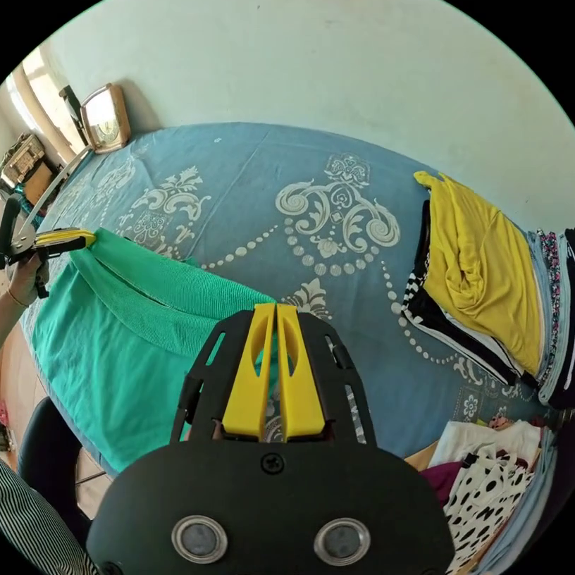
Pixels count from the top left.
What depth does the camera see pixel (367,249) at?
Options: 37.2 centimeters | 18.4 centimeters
37.2 centimeters
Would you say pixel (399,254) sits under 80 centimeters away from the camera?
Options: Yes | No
Yes
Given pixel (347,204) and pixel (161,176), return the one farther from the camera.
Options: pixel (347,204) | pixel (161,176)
pixel (161,176)
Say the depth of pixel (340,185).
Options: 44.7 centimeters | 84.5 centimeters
44.7 centimeters
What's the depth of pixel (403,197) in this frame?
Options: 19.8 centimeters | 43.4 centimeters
43.4 centimeters
